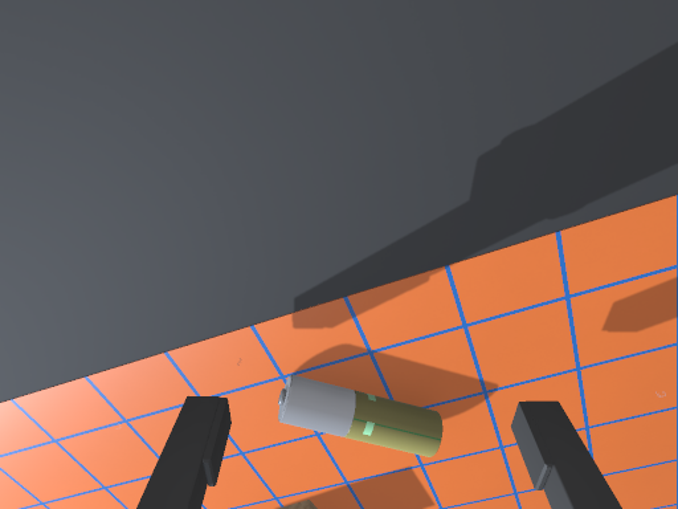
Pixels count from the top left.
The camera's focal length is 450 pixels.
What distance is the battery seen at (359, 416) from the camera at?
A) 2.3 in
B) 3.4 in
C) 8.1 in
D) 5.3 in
D
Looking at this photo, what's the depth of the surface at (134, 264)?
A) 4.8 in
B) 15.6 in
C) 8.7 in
A
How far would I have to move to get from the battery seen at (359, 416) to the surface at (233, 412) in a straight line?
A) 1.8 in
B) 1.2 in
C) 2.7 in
A
